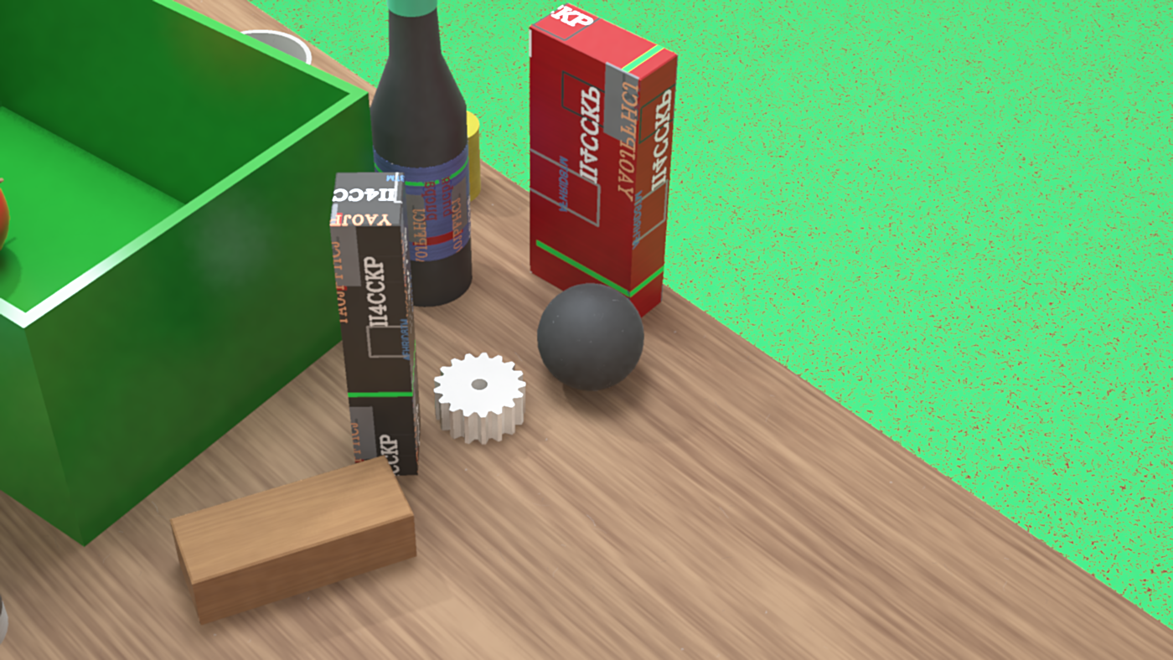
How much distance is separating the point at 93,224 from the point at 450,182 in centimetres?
28.0

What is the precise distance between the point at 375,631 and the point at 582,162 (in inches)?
12.46

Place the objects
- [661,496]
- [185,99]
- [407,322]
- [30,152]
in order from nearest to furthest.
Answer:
[407,322] → [661,496] → [185,99] → [30,152]

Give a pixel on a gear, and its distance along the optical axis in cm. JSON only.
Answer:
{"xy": [479, 398], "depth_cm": 103.4}

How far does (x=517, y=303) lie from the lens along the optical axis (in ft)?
3.72

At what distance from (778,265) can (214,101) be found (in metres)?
1.37

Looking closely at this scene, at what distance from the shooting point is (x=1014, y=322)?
7.550 feet

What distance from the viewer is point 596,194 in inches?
41.96

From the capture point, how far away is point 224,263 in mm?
969

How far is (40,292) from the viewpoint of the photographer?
112.7 centimetres

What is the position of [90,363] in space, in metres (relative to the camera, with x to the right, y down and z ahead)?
(-0.264, 0.018, 0.911)

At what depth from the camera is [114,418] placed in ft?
3.11

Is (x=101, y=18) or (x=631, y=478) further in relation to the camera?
(x=101, y=18)

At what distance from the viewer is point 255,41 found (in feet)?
3.45

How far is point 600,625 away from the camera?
37.00 inches

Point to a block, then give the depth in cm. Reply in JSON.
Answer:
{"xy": [293, 538], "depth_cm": 93.2}

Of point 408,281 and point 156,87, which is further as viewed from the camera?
point 156,87

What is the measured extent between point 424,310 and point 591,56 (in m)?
0.22

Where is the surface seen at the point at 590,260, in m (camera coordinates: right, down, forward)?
(0.002, -0.045, 1.105)
